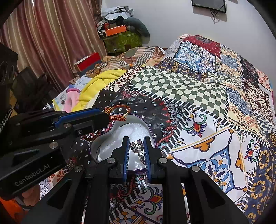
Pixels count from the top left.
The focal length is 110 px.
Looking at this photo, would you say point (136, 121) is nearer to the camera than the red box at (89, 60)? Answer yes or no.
yes
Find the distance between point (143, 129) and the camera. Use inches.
Approximately 7 inches.
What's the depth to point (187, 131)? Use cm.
Roughly 17 centimetres from the viewpoint.
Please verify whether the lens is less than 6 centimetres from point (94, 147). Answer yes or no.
no
